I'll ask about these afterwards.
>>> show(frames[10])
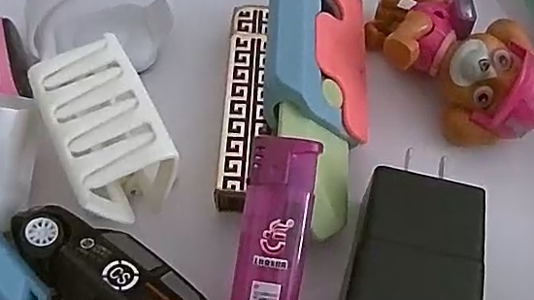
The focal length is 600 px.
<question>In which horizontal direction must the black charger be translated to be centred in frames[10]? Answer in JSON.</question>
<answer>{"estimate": "left"}</answer>
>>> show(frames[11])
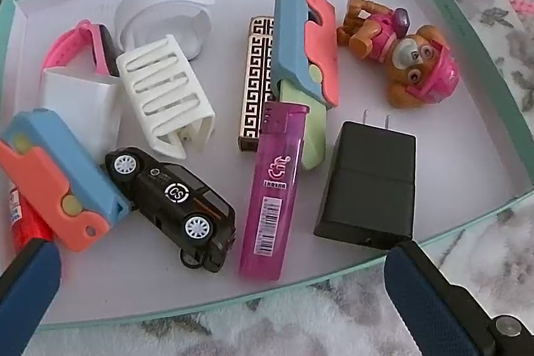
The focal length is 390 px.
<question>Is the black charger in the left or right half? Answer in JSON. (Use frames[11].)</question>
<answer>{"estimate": "right"}</answer>
